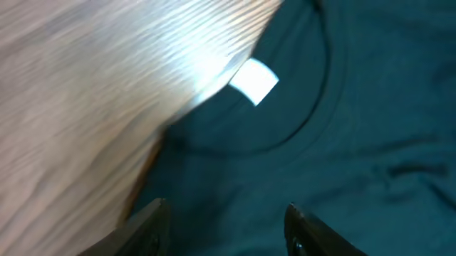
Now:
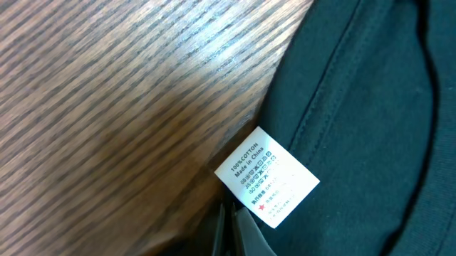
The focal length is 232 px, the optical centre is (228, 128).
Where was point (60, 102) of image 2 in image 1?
[163, 29]
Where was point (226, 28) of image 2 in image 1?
[241, 9]
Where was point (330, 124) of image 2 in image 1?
[282, 60]
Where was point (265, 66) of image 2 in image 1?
[256, 29]
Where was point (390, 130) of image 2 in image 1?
[308, 68]
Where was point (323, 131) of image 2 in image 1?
[278, 62]
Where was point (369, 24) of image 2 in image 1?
[302, 18]
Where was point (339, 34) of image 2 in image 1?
[289, 20]
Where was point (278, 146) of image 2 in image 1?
[258, 65]
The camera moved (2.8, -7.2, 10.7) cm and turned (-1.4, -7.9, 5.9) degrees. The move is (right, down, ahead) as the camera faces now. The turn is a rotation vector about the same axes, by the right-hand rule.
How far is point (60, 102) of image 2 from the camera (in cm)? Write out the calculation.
Same point in image 1: (163, 29)
Lens distortion: small
Corrected for the turn = (163, 29) rotated by (1.4, 7.9, -5.9) degrees = (186, 31)
Disparity in x = 186 - 60 = 126 px
Pixels from centre = 186 - 228 = -42 px
Depth = (focal length × move right - pixels from centre × move ahead) / disparity = (232 × 2.8 - (-42) × 10.7) / 126 = (649.6 - (-449.4)) / 126 = 1099 / 126 = 8.7 cm
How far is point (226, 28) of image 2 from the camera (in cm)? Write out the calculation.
Same point in image 1: (241, 9)
Lens distortion: small
Corrected for the turn = (241, 9) rotated by (1.4, 7.9, -5.9) degrees = (261, -2)
Disparity in x = 261 - 226 = 35 px
Pixels from centre = 261 - 228 = 33 px
Depth = (focal length × move right - pixels from centre × move ahead) / disparity = (232 × 2.8 - 33 × 10.7) / 35 = (649.6 - 353.1) / 35 = 296.5 / 35 = 8.5 cm
